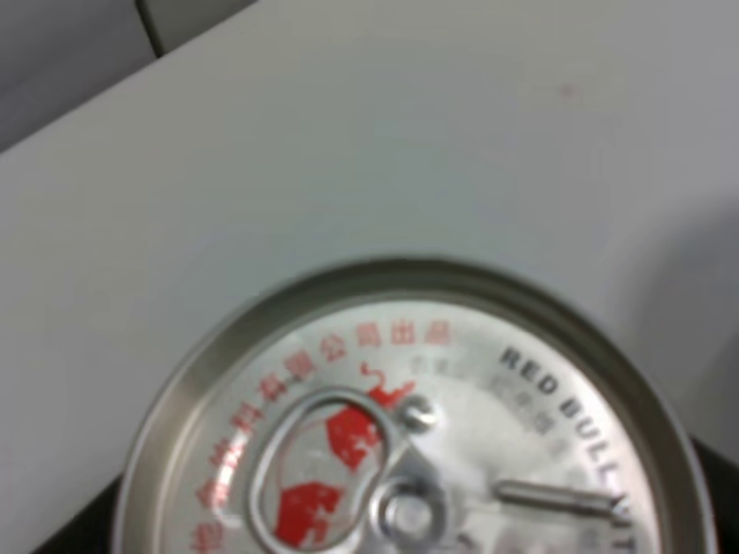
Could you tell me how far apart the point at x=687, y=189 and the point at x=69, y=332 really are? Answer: approx. 17.4 cm
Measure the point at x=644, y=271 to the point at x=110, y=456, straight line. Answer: approx. 14.3 cm
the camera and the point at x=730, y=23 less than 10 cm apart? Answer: no
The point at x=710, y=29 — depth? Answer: approx. 23.6 cm
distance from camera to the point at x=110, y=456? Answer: approx. 16.7 cm
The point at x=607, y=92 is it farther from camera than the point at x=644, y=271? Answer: yes
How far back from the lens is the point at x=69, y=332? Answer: approx. 18.4 cm
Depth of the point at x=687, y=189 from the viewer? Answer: approx. 20.2 cm
